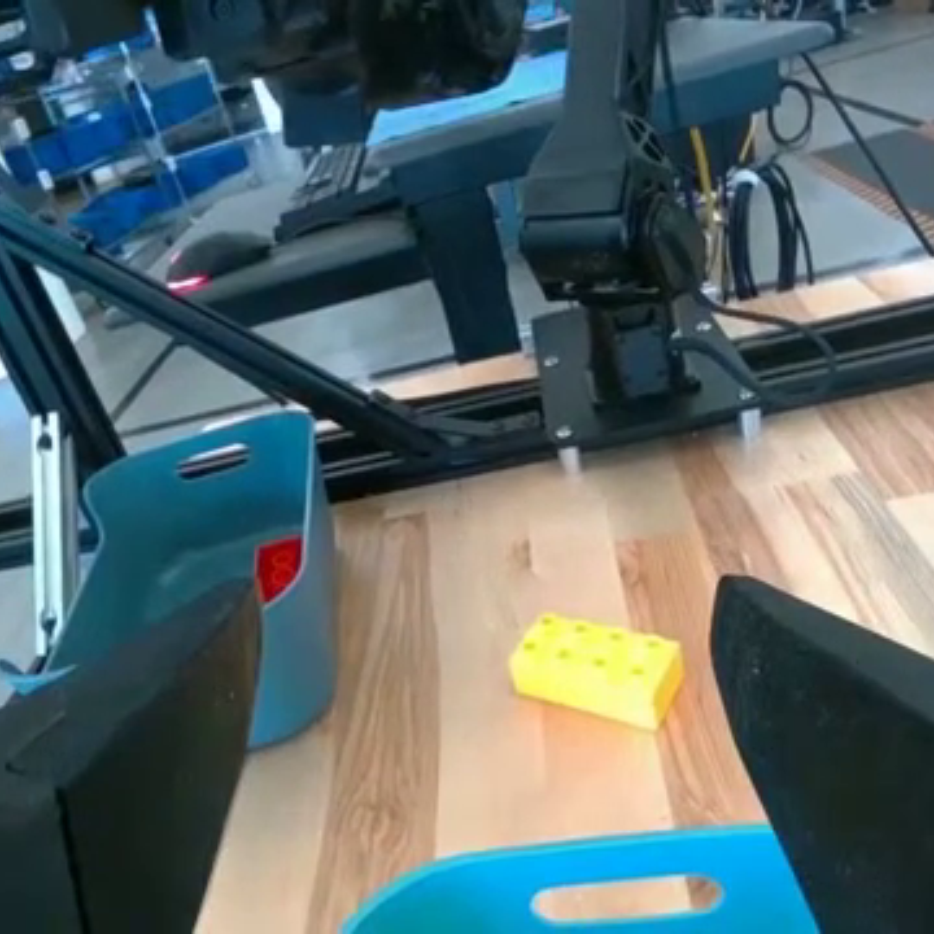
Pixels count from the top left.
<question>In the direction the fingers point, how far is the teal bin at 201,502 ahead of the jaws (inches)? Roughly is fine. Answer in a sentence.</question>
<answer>Looking down the gripper's axis, the fingertips are behind the teal bin at 201,502 by 15 in.</answer>
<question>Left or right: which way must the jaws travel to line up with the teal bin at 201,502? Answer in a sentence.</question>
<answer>In this image, the teal bin at 201,502 sits on the gripper's left.</answer>
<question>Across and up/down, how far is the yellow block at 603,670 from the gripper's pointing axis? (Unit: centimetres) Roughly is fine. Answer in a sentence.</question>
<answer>The sideways and vertical offset from the gripper's axis to the yellow block at 603,670 is 7 cm right and 14 cm down.</answer>
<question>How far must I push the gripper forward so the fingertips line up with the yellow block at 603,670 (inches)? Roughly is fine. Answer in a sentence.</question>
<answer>For the fingertips to be even with the yellow block at 603,670, the arm must advance 8 in.</answer>
